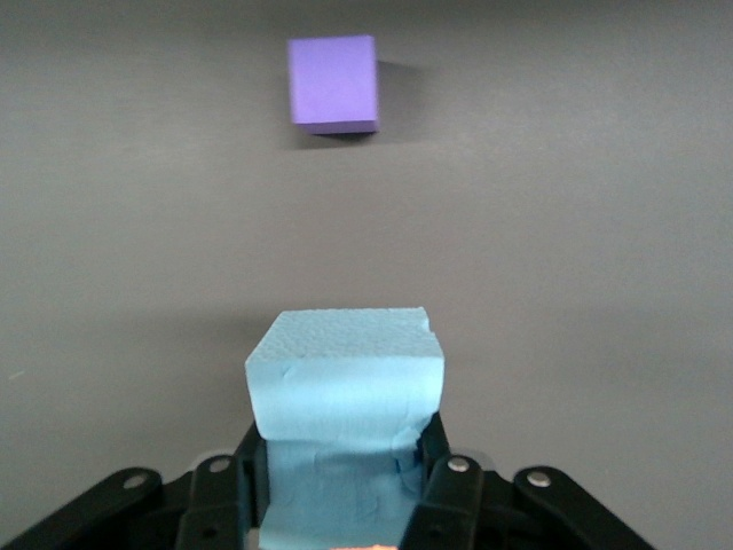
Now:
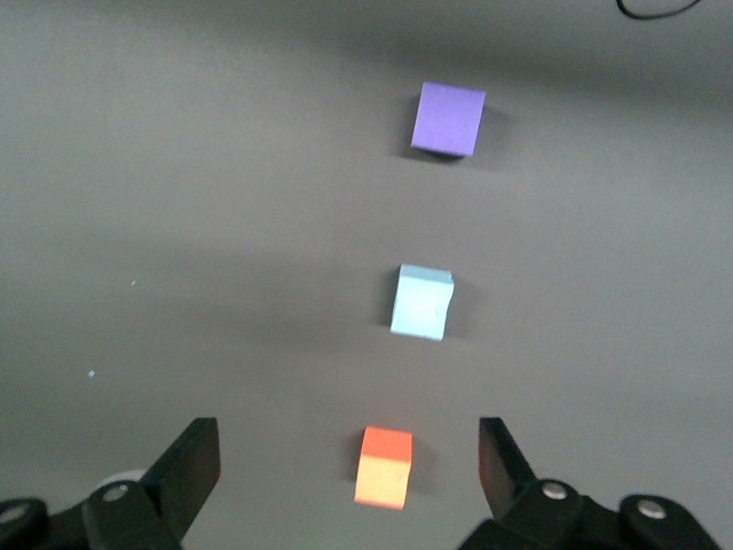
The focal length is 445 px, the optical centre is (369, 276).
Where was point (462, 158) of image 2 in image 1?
[373, 134]
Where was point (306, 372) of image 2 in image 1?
hidden
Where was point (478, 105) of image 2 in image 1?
[365, 53]
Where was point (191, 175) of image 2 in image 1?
[55, 228]
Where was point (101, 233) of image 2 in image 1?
out of view
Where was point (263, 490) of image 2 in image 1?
out of view
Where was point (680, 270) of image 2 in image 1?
[684, 213]
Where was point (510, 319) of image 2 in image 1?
[484, 321]
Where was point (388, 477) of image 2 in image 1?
out of view
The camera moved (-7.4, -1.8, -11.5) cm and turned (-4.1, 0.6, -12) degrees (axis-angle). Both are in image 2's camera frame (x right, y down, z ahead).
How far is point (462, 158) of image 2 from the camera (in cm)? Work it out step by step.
Same point in image 1: (373, 134)
Lens distortion: small
With the camera's turn undone = (373, 134) rotated by (4.1, -0.6, 12) degrees = (402, 102)
Disparity in x = 402 - 462 = -60 px
Pixels from centre = 402 - 369 = 33 px
Depth = (focal length × move right - pixels from centre × move ahead) / disparity = (445 × (-7.4) - 33 × (-11.5)) / (-60) = (-3293 - (-379.5)) / (-60) = -2913.5 / (-60) = 48.6 cm
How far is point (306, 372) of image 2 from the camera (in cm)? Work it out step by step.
Same point in image 1: hidden, so can't triangulate
Depth by eye ≈ 56.6 cm
